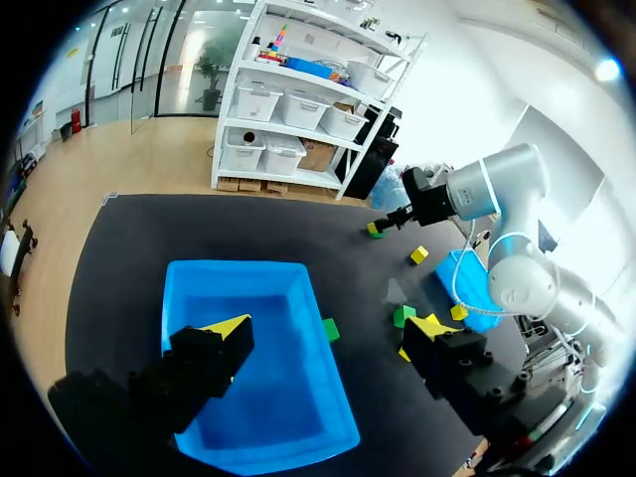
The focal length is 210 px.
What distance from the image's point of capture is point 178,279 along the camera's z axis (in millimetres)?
195

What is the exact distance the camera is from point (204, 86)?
177.9cm

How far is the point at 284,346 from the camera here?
0.805 feet

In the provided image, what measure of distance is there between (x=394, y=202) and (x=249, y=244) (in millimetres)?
1628

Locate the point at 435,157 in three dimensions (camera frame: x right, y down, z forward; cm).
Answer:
(150.8, -118.9, 246.6)

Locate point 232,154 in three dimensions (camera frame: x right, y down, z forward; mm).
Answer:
(-671, -621, 1270)

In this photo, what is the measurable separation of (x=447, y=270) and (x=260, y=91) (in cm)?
133.5

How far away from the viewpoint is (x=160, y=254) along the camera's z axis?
248 mm

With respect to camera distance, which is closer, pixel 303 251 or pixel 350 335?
pixel 350 335

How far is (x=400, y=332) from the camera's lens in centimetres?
33.4

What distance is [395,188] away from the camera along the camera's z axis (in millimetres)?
1767

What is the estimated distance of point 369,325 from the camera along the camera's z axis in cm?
32.1

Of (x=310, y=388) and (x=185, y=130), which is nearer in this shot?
(x=310, y=388)

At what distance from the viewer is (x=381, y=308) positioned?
0.35 m

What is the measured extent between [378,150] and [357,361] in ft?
5.70

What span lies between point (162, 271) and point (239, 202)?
209mm

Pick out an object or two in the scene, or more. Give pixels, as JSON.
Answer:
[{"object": "bench", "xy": [129, 229]}]

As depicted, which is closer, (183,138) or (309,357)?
(309,357)
